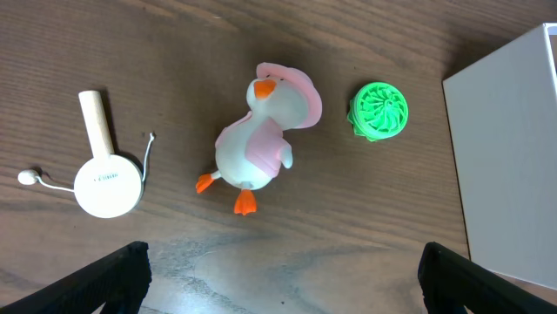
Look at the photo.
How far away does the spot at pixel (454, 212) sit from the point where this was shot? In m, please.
0.277 m

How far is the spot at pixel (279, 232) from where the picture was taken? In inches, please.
9.8 in

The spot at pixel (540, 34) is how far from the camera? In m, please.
0.198 m

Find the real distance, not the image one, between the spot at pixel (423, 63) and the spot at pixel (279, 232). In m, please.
0.229 m

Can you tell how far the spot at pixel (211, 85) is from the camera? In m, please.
0.258 m

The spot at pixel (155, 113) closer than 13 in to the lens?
Yep

